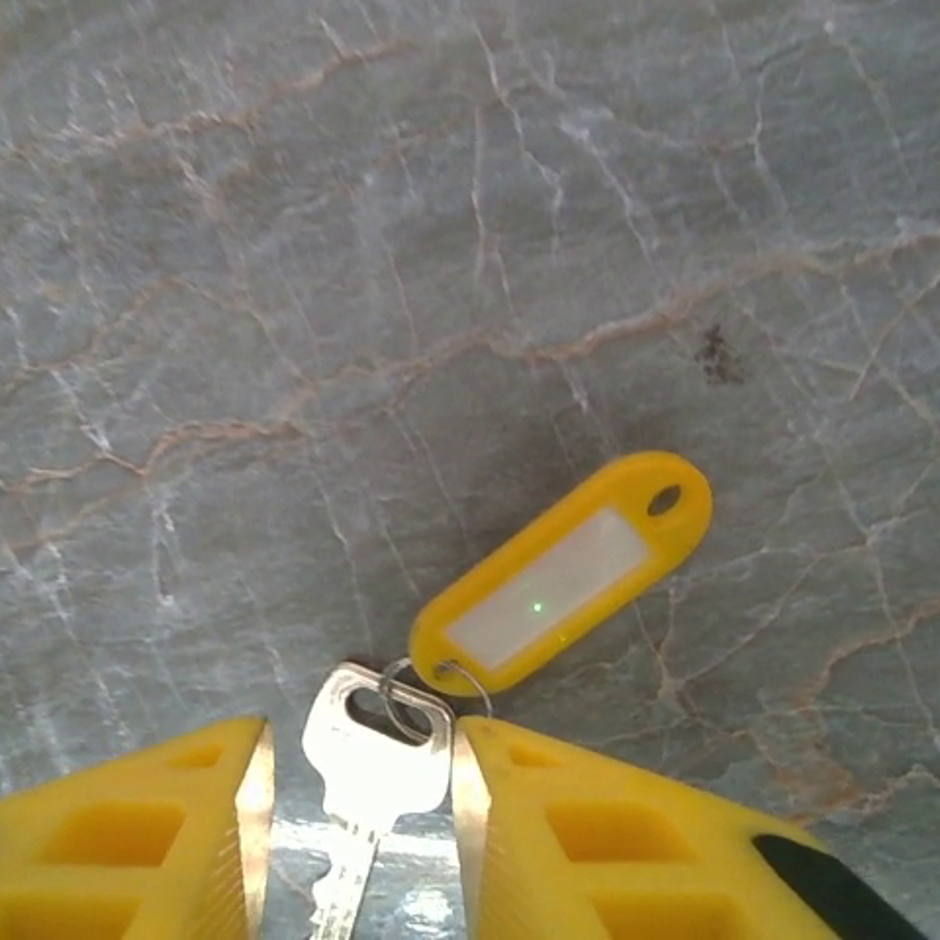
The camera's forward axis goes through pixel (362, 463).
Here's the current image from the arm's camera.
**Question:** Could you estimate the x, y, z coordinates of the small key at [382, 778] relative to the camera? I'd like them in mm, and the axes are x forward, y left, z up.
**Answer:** (123, -3, -51)

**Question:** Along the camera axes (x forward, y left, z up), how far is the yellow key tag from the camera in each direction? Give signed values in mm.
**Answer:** (105, -38, -8)

